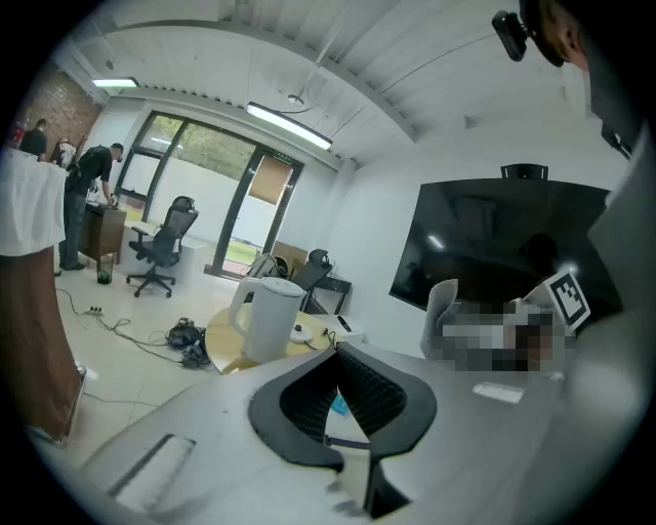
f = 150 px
Between the spot at pixel (260, 237) and the spot at pixel (336, 145), the greater distance from the camera belongs to the spot at pixel (260, 237).
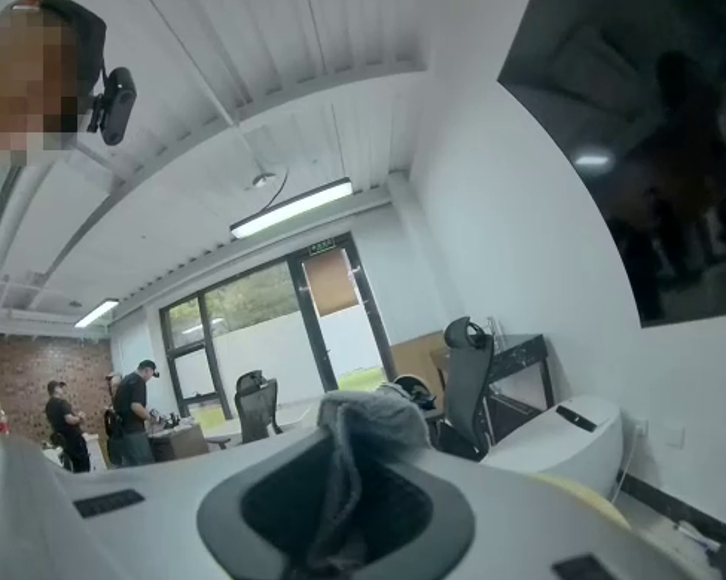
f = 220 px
Between the spot at pixel (219, 137) and the spot at pixel (308, 347), the greater distance from the camera belongs to the spot at pixel (308, 347).
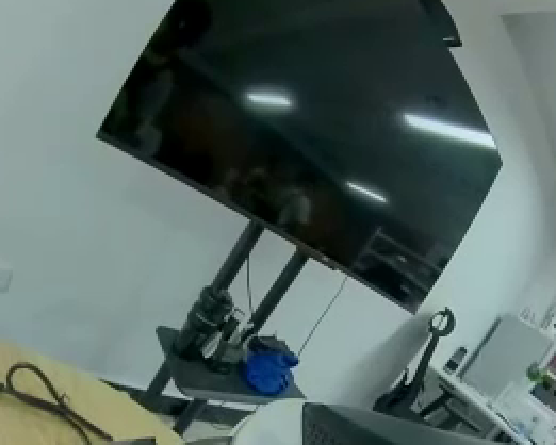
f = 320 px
Between the spot at pixel (454, 356) and the spot at pixel (418, 237), the greater distance from the camera belongs to the spot at pixel (454, 356).
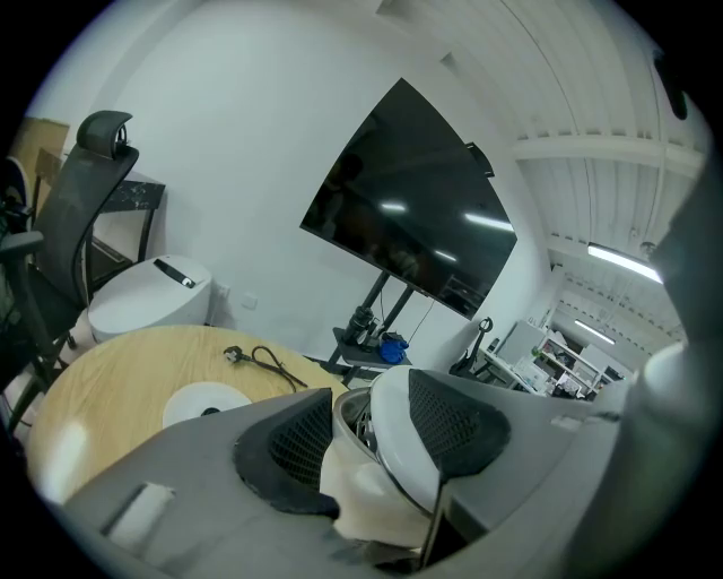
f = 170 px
Between the spot at pixel (264, 208) and the spot at pixel (282, 329), the greater distance from the camera belongs to the spot at pixel (282, 329).
